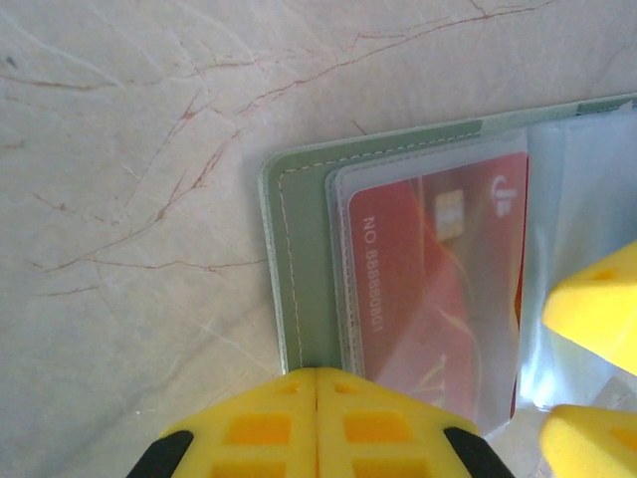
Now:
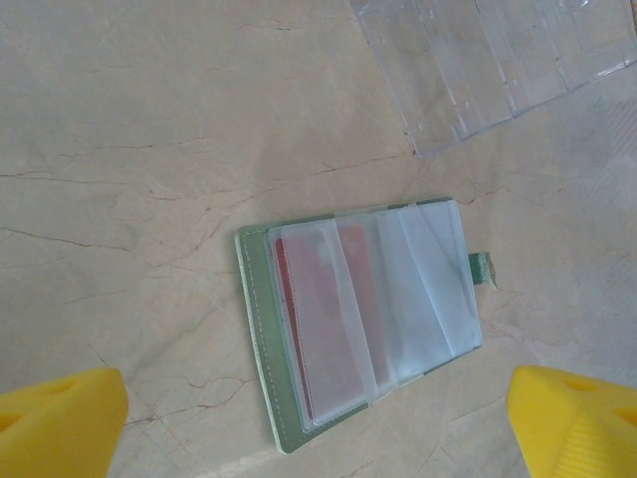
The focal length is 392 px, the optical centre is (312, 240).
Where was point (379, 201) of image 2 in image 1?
[556, 92]
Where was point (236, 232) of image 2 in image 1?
[261, 170]
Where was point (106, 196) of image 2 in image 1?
out of view
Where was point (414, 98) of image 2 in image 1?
out of view
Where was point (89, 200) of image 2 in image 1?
out of view
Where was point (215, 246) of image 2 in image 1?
[211, 205]
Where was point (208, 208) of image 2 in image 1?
[192, 111]
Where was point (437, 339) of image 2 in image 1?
hidden
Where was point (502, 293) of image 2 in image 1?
out of view
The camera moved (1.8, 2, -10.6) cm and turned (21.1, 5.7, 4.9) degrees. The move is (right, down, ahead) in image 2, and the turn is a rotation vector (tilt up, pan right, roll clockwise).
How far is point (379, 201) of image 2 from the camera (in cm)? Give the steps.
Match in image 1: (556, 92)
Lens distortion: small
Without the rotation = (556, 92) rotated by (-21.1, -5.7, -4.9) degrees = (484, 230)
Parallax in x = 484 − 379 = 105 px
Pixels from centre = 484 − 312 = 172 px
Depth = (focal length × move right − pixels from centre × move ahead) / parallax = (392 × 1.8 − 172 × (-10.6)) / 105 = (705.6 − (-1823.2)) / 105 = 2528.8 / 105 = 24.1 cm
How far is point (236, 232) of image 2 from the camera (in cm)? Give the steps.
Match in image 1: (261, 170)
Lens distortion: small
Without the rotation = (261, 170) rotated by (-21.1, -5.7, -4.9) degrees = (220, 323)
Parallax in y = 323 − 232 = 91 px
Pixels from centre = 323 − 240 = 83 px
Depth = (focal length × move down − pixels from centre × move ahead) / parallax = (392 × 2 − 83 × (-10.6)) / 91 = (784 − (-879.8)) / 91 = 1663.8 / 91 = 18.3 cm
